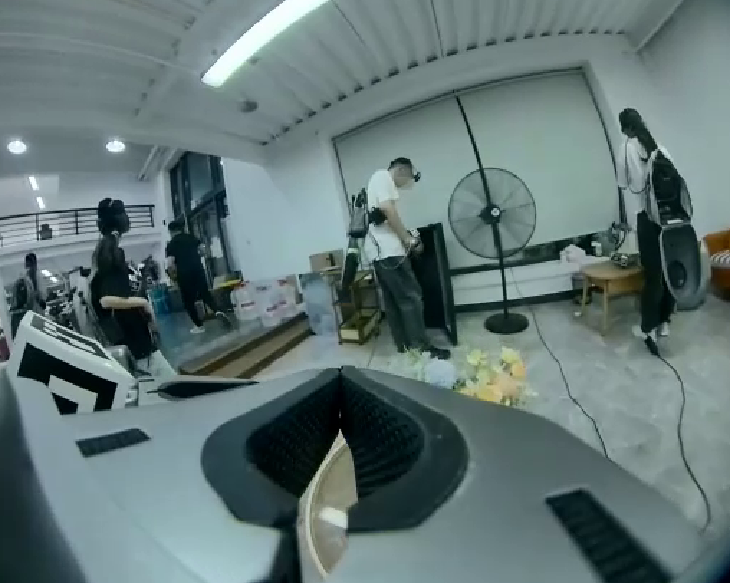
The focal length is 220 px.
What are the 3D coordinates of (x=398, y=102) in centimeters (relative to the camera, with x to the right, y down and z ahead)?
(43.8, -209.6, 192.9)

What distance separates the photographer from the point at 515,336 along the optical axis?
1647mm

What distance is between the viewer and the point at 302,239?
9.538 feet

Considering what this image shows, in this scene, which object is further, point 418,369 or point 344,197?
point 344,197

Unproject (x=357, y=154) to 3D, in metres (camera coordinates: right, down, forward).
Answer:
(-0.071, -1.745, 2.461)

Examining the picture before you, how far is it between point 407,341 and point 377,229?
0.90 meters

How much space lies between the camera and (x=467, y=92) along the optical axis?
177.4cm

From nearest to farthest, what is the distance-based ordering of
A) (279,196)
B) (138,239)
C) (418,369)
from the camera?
(418,369)
(279,196)
(138,239)

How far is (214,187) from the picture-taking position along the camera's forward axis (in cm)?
366.3

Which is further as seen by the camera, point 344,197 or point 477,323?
point 344,197

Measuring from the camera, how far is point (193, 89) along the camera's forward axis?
3.659 feet

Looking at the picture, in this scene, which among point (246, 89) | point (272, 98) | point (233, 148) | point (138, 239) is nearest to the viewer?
point (246, 89)

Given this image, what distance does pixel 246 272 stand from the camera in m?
3.53

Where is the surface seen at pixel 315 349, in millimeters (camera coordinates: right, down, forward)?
(-501, 608, 2206)

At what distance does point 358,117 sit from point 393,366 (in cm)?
267.9

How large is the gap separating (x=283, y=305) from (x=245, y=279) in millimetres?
1407

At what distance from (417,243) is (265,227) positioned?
256.6cm

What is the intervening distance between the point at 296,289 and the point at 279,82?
2.62 meters

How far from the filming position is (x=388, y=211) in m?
1.43

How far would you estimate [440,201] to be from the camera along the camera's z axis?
2306mm

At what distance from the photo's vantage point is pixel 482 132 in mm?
1895

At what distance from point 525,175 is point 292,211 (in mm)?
2927

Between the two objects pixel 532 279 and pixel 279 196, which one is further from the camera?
pixel 279 196
